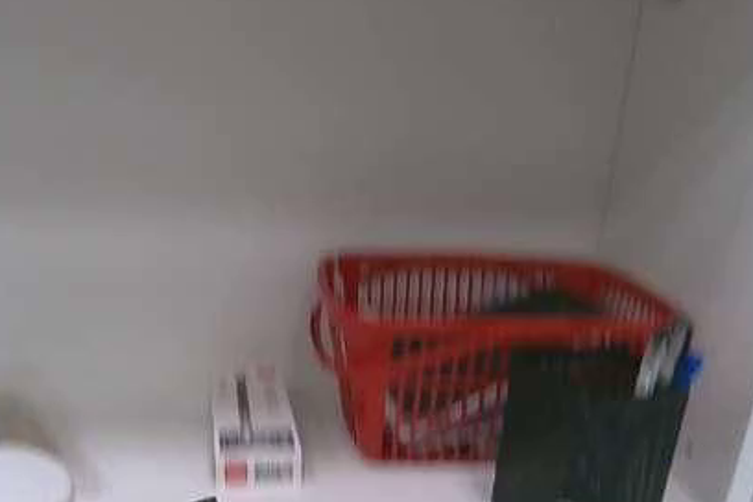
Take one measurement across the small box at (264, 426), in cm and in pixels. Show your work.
Real size ≈ 6.0 cm
Opposite edges: (211, 429), (297, 425)
Size in pixels = √((297 − 211)² + (429 − 425)²) = 86 px
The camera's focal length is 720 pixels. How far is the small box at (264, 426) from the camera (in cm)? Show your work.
Distance = focal length × real size ÷ size in pixels = 720 × 6.0 ÷ 86 = 50.2 cm
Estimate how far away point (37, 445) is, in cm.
48.2
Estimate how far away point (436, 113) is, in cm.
58.0
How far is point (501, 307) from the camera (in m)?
0.617
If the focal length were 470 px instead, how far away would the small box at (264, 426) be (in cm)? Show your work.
Distance = focal length × real size ÷ size in pixels = 470 × 6.0 ÷ 86 = 32.8 cm
